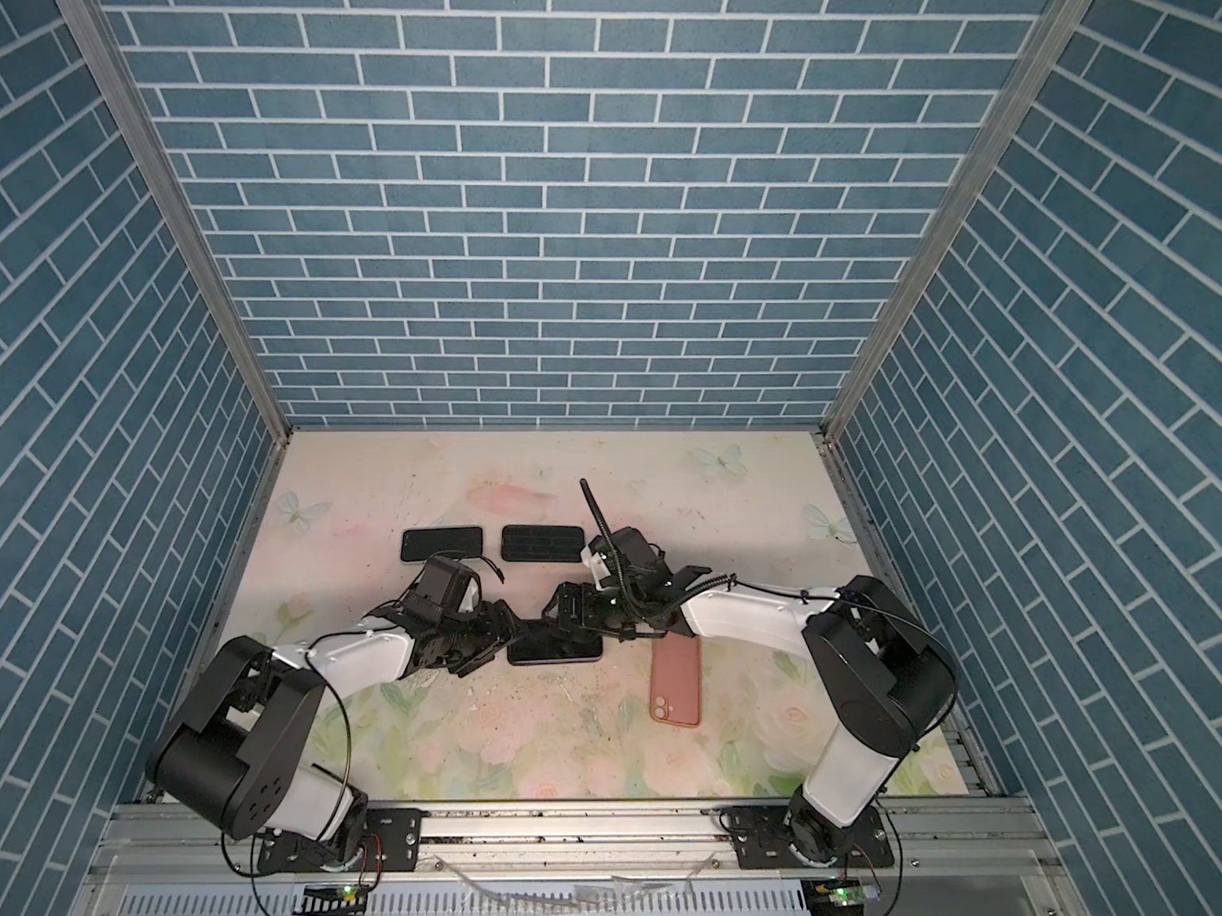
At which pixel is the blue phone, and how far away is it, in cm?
(417, 544), 104.1 cm
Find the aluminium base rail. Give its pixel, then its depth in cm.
(152, 873), 73.5 cm
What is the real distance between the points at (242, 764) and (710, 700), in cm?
66.2
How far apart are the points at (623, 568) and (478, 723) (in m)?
0.335
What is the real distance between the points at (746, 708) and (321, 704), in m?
0.652
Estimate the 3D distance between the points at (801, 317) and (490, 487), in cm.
66.0
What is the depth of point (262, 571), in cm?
102.7
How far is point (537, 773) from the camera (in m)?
0.810
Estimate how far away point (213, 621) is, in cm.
100.8
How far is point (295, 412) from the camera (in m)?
1.248
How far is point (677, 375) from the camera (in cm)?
116.8
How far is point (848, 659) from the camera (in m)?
0.481
